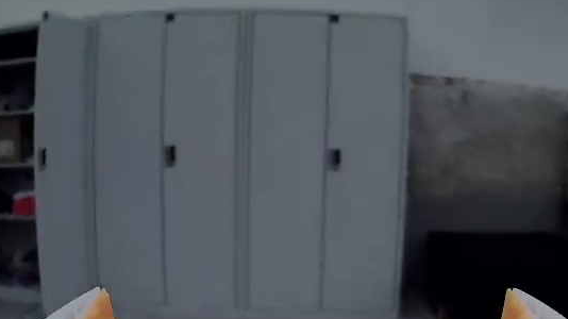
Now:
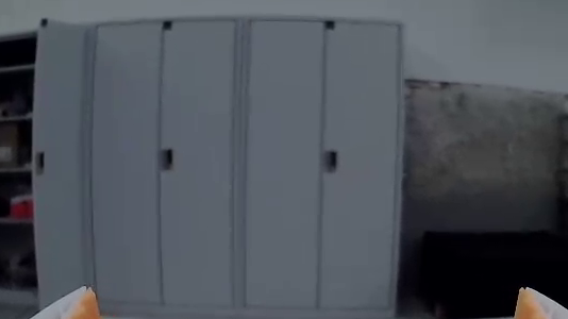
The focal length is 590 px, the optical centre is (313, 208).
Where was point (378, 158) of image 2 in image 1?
[382, 157]
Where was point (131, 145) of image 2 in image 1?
[134, 141]
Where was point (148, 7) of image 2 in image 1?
[151, 2]
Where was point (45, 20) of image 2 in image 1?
[46, 14]
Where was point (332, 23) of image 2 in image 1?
[336, 18]
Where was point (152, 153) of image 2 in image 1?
[156, 150]
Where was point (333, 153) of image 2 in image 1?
[337, 151]
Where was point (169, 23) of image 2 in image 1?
[172, 16]
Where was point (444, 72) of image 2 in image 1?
[448, 67]
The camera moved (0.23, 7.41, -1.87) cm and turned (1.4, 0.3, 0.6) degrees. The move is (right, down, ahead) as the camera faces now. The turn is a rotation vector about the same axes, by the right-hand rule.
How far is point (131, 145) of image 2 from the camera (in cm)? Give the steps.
Match in image 1: (134, 141)
Lens distortion: too large to triangulate
Depth ≈ 350.2 cm
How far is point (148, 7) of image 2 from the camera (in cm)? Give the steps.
Match in image 1: (151, 2)
Lens distortion: too large to triangulate
Depth ≈ 375.3 cm
